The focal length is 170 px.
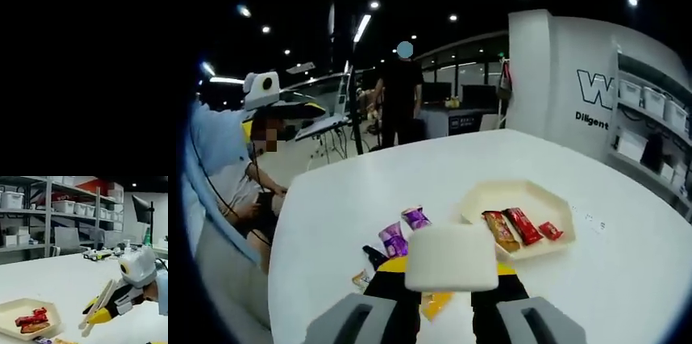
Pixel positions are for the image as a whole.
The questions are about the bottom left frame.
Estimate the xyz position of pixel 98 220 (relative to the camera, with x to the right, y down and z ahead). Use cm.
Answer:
(36.6, -94.4, 403.6)

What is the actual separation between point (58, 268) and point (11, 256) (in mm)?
2002

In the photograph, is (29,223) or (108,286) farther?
(29,223)

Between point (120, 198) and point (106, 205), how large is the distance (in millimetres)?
519

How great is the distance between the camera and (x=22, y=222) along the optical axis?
9.911ft

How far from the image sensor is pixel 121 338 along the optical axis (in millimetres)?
439

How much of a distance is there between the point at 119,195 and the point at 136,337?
5.09 meters

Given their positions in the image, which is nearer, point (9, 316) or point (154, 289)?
point (154, 289)

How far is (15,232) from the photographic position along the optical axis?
2659 millimetres

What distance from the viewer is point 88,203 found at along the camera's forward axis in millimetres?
4571

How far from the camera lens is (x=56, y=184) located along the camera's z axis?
2.83m

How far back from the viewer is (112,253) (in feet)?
5.74

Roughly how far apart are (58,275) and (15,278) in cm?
25.3

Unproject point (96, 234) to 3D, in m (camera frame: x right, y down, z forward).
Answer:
(0.316, -0.612, 4.047)

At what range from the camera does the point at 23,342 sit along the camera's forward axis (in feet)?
1.24

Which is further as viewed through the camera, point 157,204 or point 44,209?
point 157,204

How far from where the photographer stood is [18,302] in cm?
54.3
